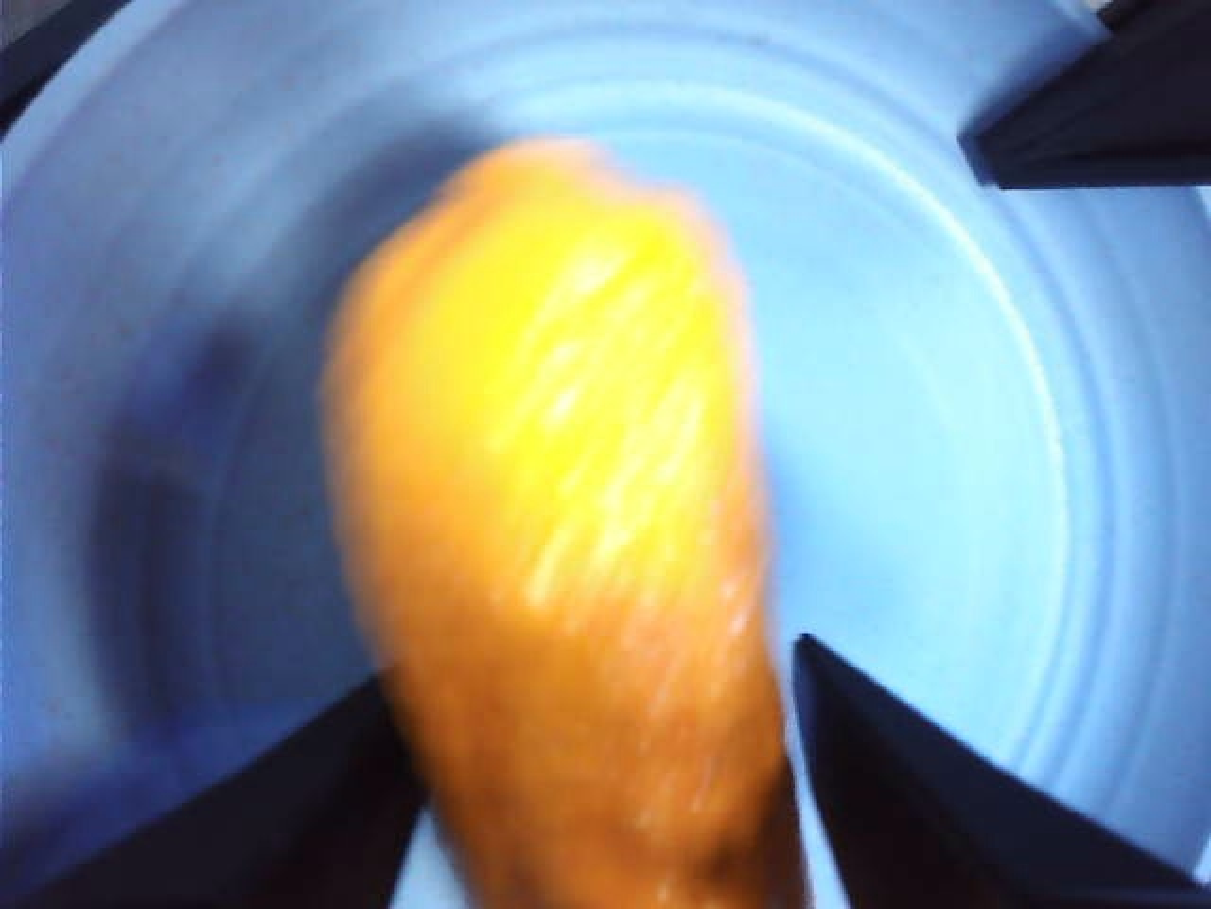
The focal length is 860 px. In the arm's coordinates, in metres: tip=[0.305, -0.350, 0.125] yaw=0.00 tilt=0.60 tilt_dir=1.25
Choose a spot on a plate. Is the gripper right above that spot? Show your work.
Plate: at (986, 474)
Going straight down, the gripper lands at: (626, 662)
Offset right in the picture ≈ 0.075 m
Offset up in the picture ≈ 0.033 m
Picture right, in the arm's axes = (cos(yaw), sin(yaw)) = (cos(0.00), sin(0.00)) = (1.000, 0.000)
Picture up, in the arm's axes = (-sin(yaw), cos(yaw)) = (0.000, 1.000)
Move = offset right × picture right + offset up × picture up = 0.075 × (1.000, 0.000) + 0.033 × (0.000, 1.000) = (0.075, 0.033) m
New position = tip + move = (0.305, -0.350) + (0.075, 0.033) = (0.380, -0.317) m
Length of the move = √(0.075² + 0.033²) = 0.082 m
Lined up (within 0.02 m)? 0.082 ≥ 0.02, so no
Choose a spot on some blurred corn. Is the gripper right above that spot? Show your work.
Blurred corn: at (570, 548)
Going straight down, the gripper lands at: (626, 662)
Offset right in the picture ≈ -0.013 m
Offset up in the picture ≈ 0.013 m
Picture right, in the arm's axes = (cos(yaw), sin(yaw)) = (cos(0.00), sin(0.00)) = (1.000, 0.000)
Picture up, in the arm's axes = (-sin(yaw), cos(yaw)) = (0.000, 1.000)
Move = offset right × picture right + offset up × picture up = -0.013 × (1.000, 0.000) + 0.013 × (0.000, 1.000) = (-0.013, 0.013) m
New position = tip + move = (0.305, -0.350) + (-0.013, 0.013) = (0.292, -0.337) m
Length of the move = √((-0.013)² + 0.013²) = 0.018 m
Lined up (within 0.02 m)? 0.018 < 0.02, so yes
